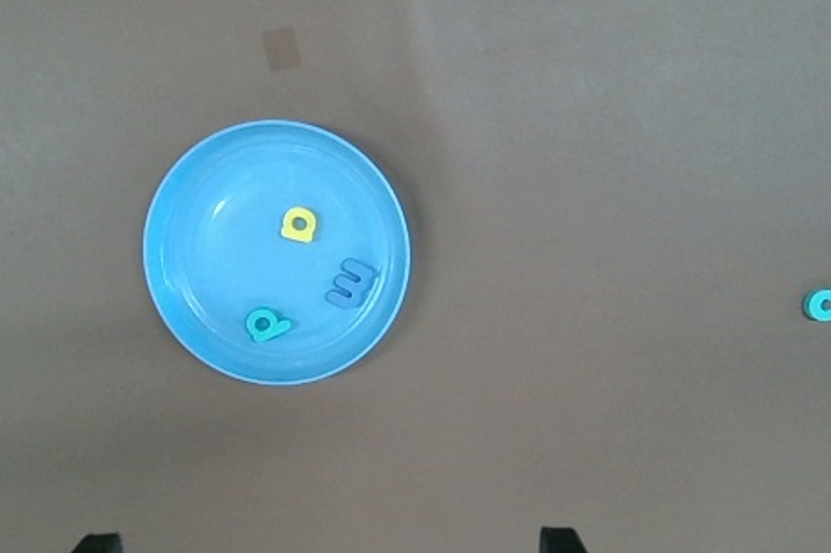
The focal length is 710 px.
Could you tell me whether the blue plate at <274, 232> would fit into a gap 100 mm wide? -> No.
